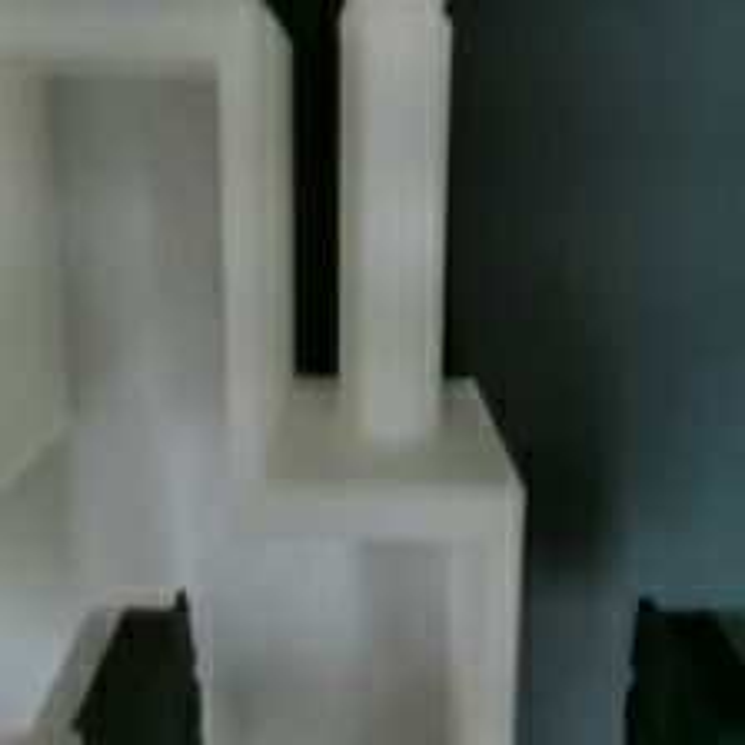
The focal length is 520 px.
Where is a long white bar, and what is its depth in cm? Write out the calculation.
Location: (394, 54)
Edges: (344, 222), (444, 222)
Size in the image = 444 − 344 = 100 px
True size ≈ 1.3 cm
Depth = focal length × true size / size in the image = 520 × 1.3 / 100 = 6.8 cm
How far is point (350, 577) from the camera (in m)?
0.091
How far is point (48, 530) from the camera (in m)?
0.089
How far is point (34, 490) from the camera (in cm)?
8.7
